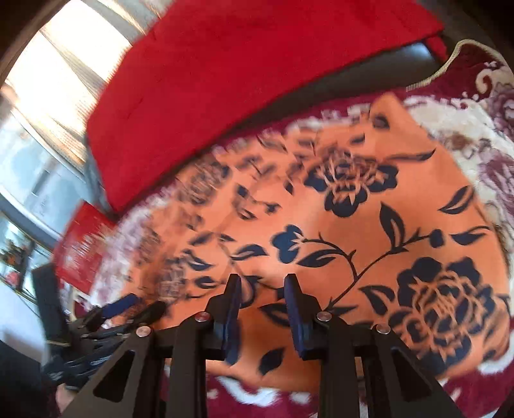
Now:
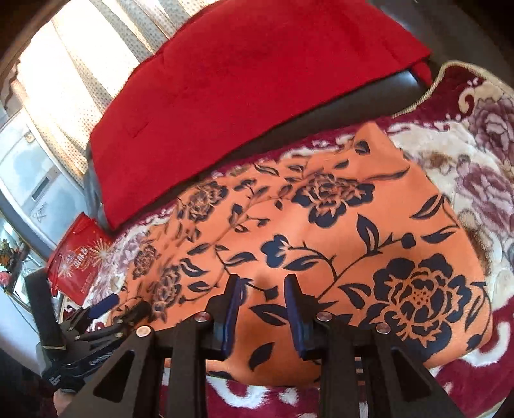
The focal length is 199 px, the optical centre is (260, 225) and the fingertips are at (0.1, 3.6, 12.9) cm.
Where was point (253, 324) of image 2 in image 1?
[263, 325]
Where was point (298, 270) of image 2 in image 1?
[314, 267]
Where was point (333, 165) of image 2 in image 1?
[348, 140]
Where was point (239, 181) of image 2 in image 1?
[243, 159]
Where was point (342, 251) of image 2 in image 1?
[363, 246]
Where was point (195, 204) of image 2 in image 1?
[196, 186]
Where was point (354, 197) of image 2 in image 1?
[376, 181]
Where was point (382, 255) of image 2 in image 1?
[407, 253]
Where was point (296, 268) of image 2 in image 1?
[311, 264]
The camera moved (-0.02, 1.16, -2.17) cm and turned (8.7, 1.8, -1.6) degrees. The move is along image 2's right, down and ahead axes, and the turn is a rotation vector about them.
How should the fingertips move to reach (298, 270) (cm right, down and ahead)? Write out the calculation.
Match in image 1: (314, 267)
Lens distortion: small
Corrected for the turn = (314, 267) rotated by (-8.7, -1.8, 1.6) degrees = (308, 301)
Parallax in y = 301 - 270 = 31 px
Pixels from centre = 301 - 225 = 76 px
Depth = (focal length * move down - pixels from centre * move ahead) / parallax = (199 * 1.16 - 76 * (-2.17)) / 31 = (230.84 - (-164.92)) / 31 = 395.76 / 31 = 12.8 cm
Right of the camera: about 2.6 cm
Down from the camera: about 3.0 cm
Offset = (right, down, depth) - fingertips = (2.6, 3.0, 12.8) - (0.1, 3.6, 12.9) = (2.5, -0.6, -0.1) cm
Between the fingers? maybe
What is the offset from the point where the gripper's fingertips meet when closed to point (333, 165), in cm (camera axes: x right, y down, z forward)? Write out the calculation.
Match in image 1: (348, 140)
Lens distortion: too large to triangulate
Depth by eye: about 17.9 cm
Right of the camera: about 7.1 cm
Down from the camera: about -5.9 cm
Offset = (right, down, depth) - fingertips = (7.1, -5.9, 17.9) - (0.1, 3.6, 12.9) = (7.0, -9.5, 5.0) cm
Between the fingers? no
